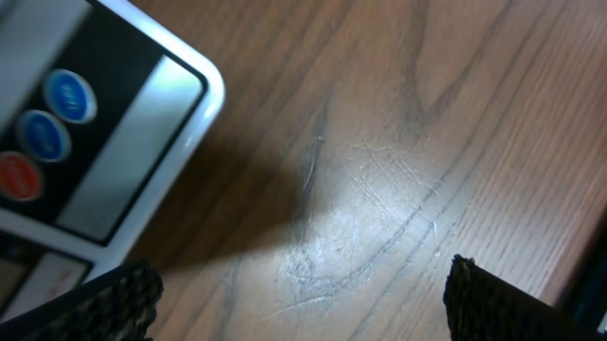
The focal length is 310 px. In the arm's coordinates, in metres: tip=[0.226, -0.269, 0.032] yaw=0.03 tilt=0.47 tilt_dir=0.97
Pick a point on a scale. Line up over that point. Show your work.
Scale: at (112, 91)
Going straight down, the gripper lands at: (275, 237)
Offset right in the picture ~ -0.056 m
Offset up in the picture ~ 0.058 m
Picture right, in the arm's axes = (cos(yaw), sin(yaw)) = (cos(0.03), sin(0.03)) = (1.000, 0.030)
Picture up, in the arm's axes = (-sin(yaw), cos(yaw)) = (-0.030, 1.000)
Move = offset right * picture right + offset up * picture up = -0.056 * (1.000, 0.030) + 0.058 * (-0.030, 1.000) = (-0.058, 0.056) m
New position = tip + move = (0.226, -0.269) + (-0.058, 0.056) = (0.168, -0.213) m
Distance to move = sqrt((-0.058)**2 + 0.056**2) = 0.081 m
Lined up before the move (within 0.02 m)? 0.081 >= 0.02, so no
